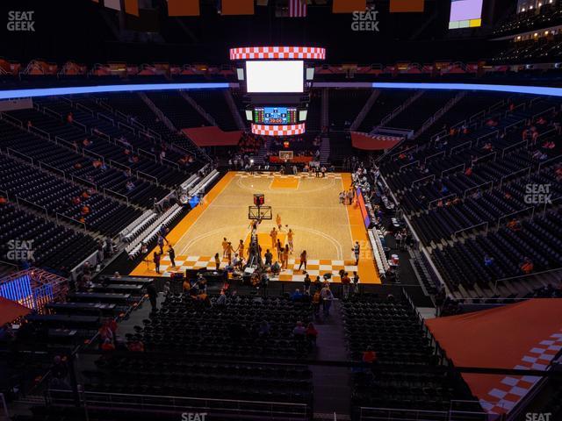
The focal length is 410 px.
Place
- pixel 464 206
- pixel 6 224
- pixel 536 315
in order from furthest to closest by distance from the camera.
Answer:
pixel 464 206 → pixel 6 224 → pixel 536 315

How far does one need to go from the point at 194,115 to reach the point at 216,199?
1751 cm

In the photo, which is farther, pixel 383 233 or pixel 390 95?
pixel 390 95

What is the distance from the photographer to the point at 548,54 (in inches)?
1073

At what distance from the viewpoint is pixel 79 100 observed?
3503cm

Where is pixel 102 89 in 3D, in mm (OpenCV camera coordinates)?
(-13427, -9138, 31125)

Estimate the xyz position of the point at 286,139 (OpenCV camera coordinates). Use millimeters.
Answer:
(606, -7596, 43969)

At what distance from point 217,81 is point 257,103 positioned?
1004 inches

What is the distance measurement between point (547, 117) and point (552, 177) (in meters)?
9.11

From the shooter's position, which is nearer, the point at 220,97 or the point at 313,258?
the point at 313,258

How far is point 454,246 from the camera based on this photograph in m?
18.6

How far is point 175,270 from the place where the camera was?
18.8 metres

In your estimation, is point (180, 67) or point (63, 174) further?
point (180, 67)

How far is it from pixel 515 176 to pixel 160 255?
1847 cm

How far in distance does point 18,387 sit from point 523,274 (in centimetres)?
1534

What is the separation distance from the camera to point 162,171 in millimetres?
31344

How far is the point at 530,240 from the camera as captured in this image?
630 inches

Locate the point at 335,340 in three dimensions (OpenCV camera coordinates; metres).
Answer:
(1.60, 3.85, 12.24)

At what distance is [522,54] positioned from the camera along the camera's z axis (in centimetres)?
3212

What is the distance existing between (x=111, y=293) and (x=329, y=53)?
38.0 m

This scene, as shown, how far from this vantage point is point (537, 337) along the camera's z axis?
335 inches

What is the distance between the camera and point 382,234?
21719 millimetres

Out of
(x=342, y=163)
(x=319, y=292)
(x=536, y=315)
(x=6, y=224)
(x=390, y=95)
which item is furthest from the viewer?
(x=390, y=95)
